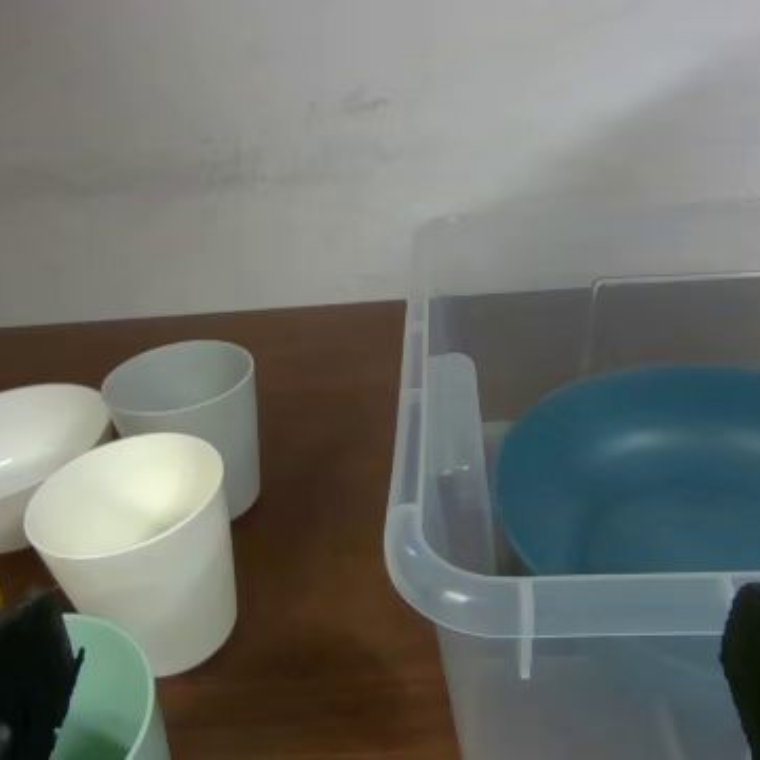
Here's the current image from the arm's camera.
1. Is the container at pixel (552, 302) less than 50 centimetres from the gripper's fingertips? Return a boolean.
True
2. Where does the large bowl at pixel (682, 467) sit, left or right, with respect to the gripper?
right
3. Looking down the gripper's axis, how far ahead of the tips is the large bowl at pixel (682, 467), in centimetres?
22.4
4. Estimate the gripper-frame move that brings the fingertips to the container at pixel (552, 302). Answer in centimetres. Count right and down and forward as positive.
(7.8, 5.2, 28.0)
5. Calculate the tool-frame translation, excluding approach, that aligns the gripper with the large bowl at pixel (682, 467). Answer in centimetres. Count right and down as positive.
(14.1, 12.1)
